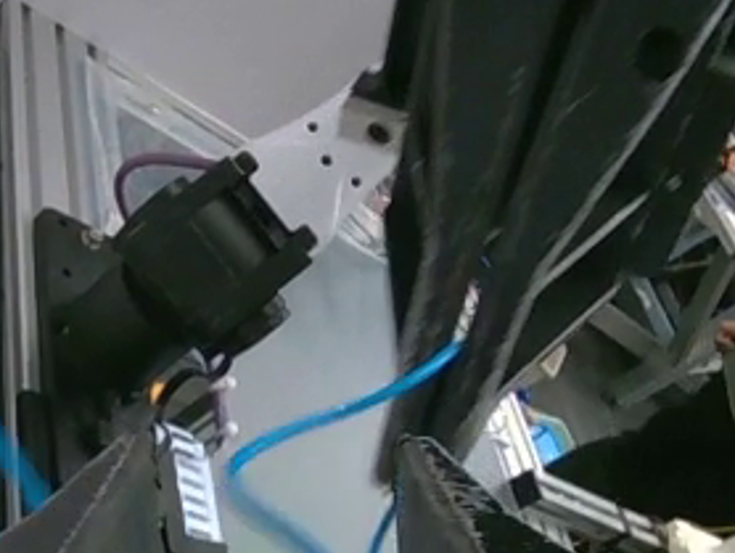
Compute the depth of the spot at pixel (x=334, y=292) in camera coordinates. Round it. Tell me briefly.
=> Close to 87 cm.
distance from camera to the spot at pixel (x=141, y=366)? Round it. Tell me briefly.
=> Roughly 55 cm.
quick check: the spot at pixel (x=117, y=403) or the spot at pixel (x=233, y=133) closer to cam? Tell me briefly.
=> The nearer one is the spot at pixel (x=117, y=403).
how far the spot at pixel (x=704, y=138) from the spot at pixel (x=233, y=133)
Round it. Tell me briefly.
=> Just about 71 cm.
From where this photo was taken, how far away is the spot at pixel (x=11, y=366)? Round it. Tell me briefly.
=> About 52 cm.
